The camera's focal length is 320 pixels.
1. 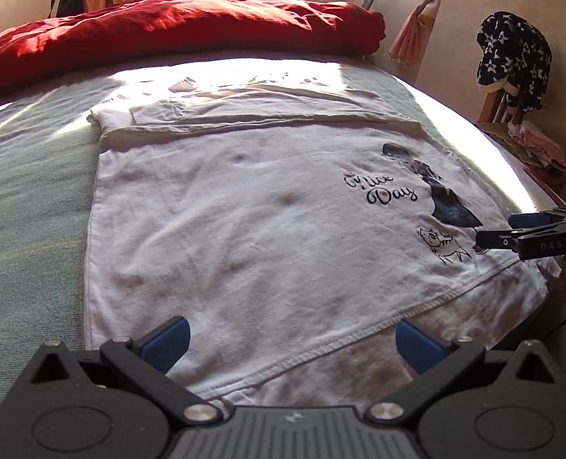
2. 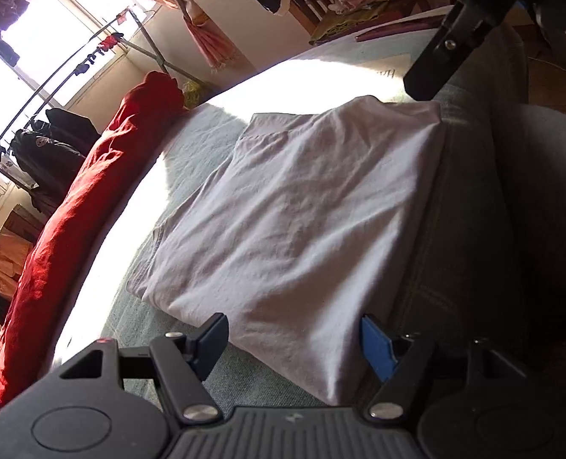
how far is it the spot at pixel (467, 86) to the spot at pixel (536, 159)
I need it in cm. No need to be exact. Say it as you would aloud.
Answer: Ten centimetres
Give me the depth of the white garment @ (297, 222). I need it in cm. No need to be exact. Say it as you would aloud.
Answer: Twenty-two centimetres
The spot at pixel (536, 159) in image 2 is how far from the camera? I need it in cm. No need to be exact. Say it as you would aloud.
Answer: Twenty centimetres
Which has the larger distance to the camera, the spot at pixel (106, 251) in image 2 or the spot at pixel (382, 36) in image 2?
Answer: The spot at pixel (106, 251) in image 2
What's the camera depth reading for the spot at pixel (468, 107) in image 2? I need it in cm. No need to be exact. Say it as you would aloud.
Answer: Twenty-three centimetres
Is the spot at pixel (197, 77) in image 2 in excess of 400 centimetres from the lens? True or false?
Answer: False
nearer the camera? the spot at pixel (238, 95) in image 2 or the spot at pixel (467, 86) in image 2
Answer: The spot at pixel (467, 86) in image 2
